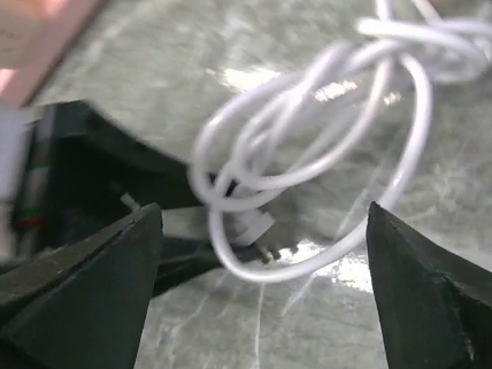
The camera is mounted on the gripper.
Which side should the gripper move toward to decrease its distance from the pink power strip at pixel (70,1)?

Left

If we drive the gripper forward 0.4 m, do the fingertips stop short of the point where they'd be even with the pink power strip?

Nope

